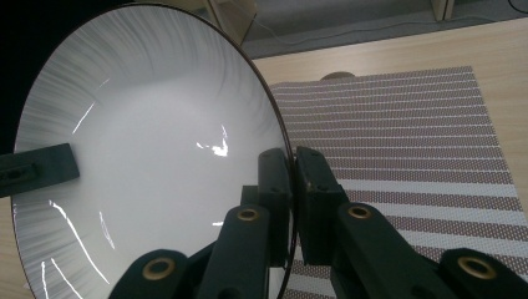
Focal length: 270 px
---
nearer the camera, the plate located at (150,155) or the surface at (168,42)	surface at (168,42)
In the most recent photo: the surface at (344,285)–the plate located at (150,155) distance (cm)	14.0
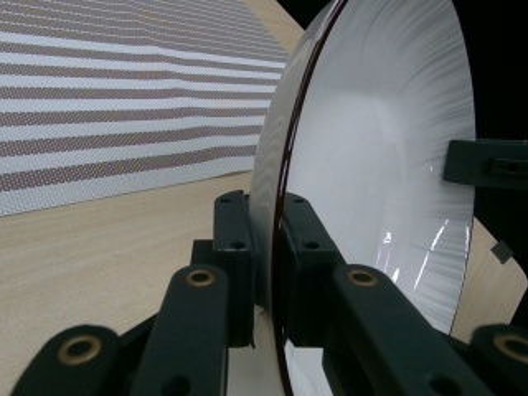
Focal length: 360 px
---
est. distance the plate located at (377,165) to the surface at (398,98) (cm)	3.5
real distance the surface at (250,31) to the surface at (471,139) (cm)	34.2
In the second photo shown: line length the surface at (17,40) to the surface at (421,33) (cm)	25.9
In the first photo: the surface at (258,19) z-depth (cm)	194.6
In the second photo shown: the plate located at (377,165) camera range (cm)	19.1
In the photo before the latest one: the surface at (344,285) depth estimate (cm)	6.6
